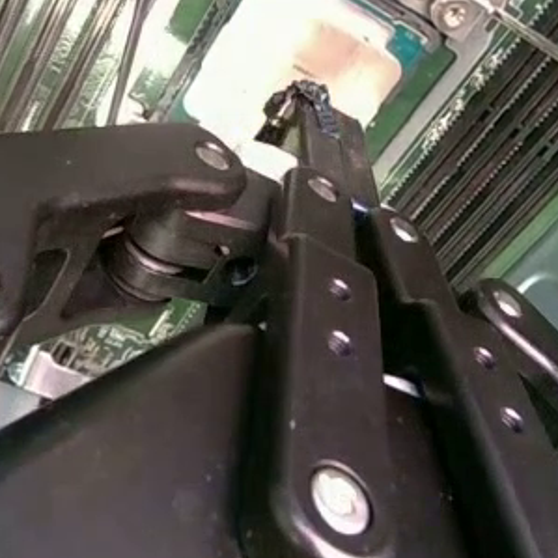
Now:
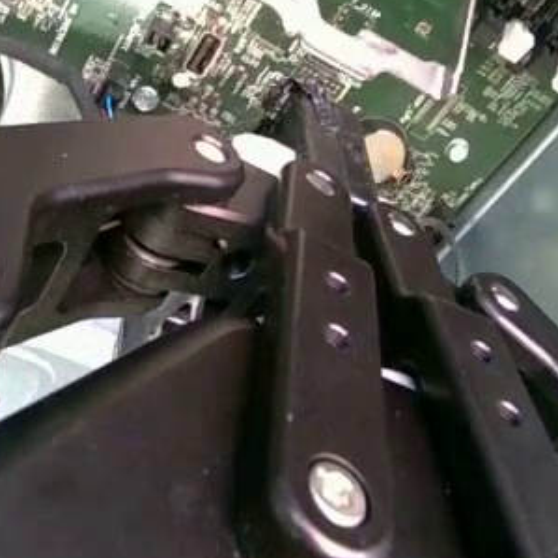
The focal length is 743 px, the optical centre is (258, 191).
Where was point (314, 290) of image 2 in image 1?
on the gripper
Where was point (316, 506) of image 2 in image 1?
on the gripper
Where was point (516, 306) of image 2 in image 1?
on the gripper
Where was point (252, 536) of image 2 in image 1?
on the gripper
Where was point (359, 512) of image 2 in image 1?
on the gripper
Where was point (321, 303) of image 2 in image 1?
on the gripper
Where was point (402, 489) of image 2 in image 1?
on the gripper
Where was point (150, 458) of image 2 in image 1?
on the gripper
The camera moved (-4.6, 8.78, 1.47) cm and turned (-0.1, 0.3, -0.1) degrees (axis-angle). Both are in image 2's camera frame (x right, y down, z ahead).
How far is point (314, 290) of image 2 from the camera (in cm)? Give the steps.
In image 1: it moves with the camera, so can't triangulate
Depth ≈ 9.2 cm
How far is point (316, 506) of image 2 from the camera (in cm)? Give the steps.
In image 1: it moves with the camera, so can't triangulate
Depth ≈ 6.2 cm
